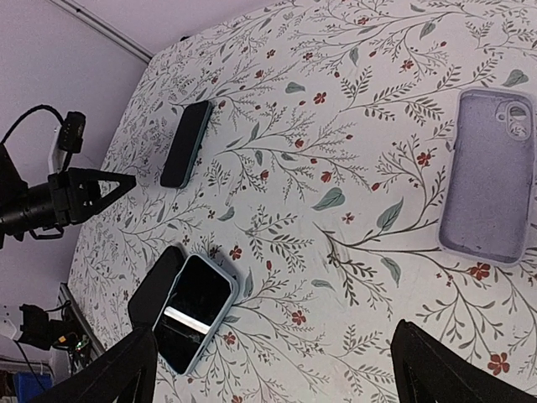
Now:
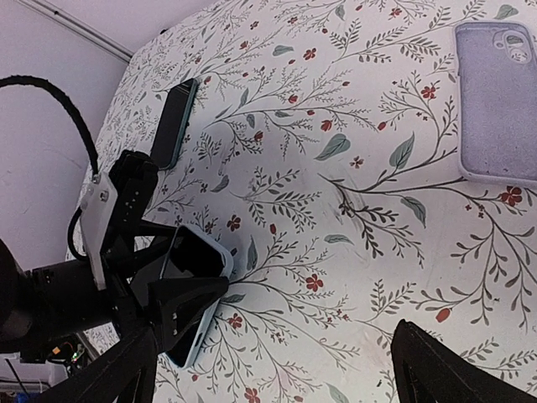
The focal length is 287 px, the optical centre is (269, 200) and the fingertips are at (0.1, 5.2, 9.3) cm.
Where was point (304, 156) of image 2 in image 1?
[303, 203]
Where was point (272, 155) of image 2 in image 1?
[274, 196]
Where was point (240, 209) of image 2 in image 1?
[242, 241]
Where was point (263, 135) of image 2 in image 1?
[269, 175]
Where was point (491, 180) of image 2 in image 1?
[463, 254]
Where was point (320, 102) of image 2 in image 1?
[323, 152]
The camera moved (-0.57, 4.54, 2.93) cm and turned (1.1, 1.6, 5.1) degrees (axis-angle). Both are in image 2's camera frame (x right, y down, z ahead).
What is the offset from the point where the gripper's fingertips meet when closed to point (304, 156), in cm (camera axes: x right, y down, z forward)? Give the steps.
In image 1: (303, 203)
Lens distortion: small
Corrected for the turn = (303, 203) rotated by (-1.1, -1.6, -5.1) degrees = (295, 206)
Parallax in y = 206 - 156 = 50 px
Pixels from centre = 206 - 200 = 6 px
Depth = (focal length · move down - pixels from centre · move ahead) / parallax = (287 · 4.54 - 6 · 2.93) / 50 = (1302.98 - 17.58) / 50 = 1285.4 / 50 = 25.7 cm
Right of the camera = (x - centre x) · depth / focal length = (304 - 269) · 25.7 / 287 = 3.1 cm
Down from the camera = (y - centre y) · depth / focal length = (156 - 200) · 25.7 / 287 = -3.9 cm
From the fingertips = (right, down, depth) - fingertips = (3.1, -3.9, 25.7) - (0.1, 5.2, 9.3) = (3.0, -9.1, 16.4) cm
Would closing now pinch that exact spot? no
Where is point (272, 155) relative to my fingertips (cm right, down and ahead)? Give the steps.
In image 1: (274, 196)
Lens distortion: small
Corrected for the turn = (274, 196) rotated by (-1.1, -1.6, -5.1) degrees = (266, 201)
Parallax in y = 201 - 155 = 46 px
Pixels from centre = 201 - 200 = 1 px
Depth = (focal length · move down - pixels from centre · move ahead) / parallax = (287 · 4.54 - 1 · 2.93) / 46 = (1302.98 - 2.93) / 46 = 1300.05 / 46 = 28.3 cm
Right of the camera = (x - centre x) · depth / focal length = (272 - 269) · 28.3 / 287 = 0.3 cm
Down from the camera = (y - centre y) · depth / focal length = (155 - 200) · 28.3 / 287 = -4.4 cm
From the fingertips = (right, down, depth) - fingertips = (0.3, -4.4, 28.3) - (0.1, 5.2, 9.3) = (0.2, -9.6, 19.0) cm
Would closing now pinch that exact spot? no
